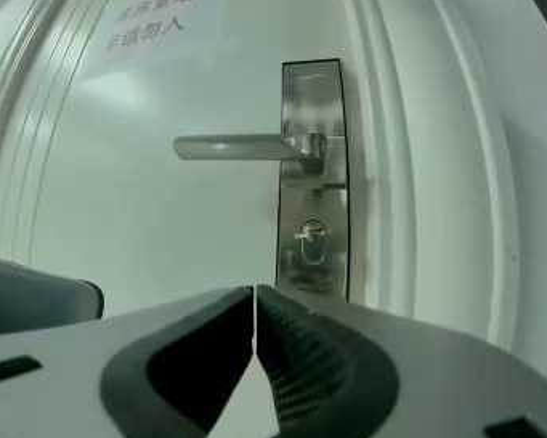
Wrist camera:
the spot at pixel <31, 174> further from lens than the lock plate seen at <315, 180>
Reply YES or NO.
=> YES
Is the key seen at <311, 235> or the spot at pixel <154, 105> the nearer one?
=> key seen at <311, 235>
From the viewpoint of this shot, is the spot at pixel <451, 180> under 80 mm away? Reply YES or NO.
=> NO
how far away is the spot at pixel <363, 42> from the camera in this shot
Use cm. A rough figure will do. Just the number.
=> 21
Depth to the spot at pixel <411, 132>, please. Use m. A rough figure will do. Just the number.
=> 0.19
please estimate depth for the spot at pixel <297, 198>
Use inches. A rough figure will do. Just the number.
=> 9
